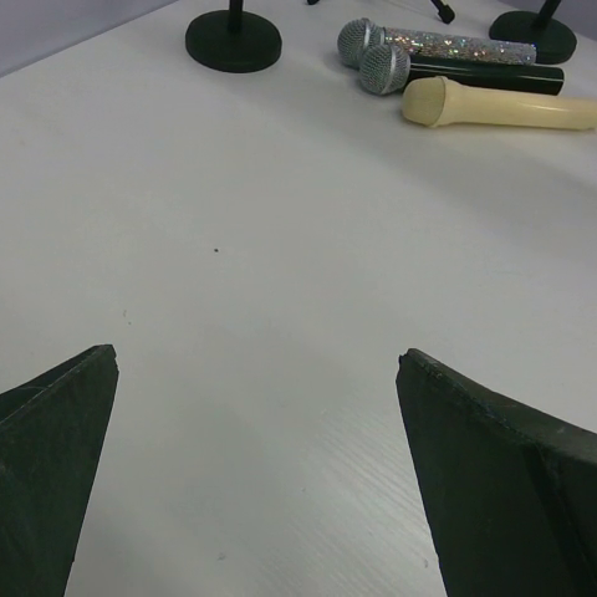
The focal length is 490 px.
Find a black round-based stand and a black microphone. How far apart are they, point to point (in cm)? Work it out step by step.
Black round-based stand: pixel (234, 40), depth ≈ 55.8 cm
Black microphone: pixel (388, 69), depth ≈ 50.9 cm
Gap in the image plane ≈ 17.4 cm
Depth gap = 55.8 - 50.9 = 4.9 cm
Total distance = √(gap in the image plane² + depth gap²) = √(17.4² + 4.9²) = 18.1 cm
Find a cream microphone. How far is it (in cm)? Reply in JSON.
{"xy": [435, 102], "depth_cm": 48.6}
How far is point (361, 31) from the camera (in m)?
0.54
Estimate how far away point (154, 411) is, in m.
0.32
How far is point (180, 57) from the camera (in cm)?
55.7
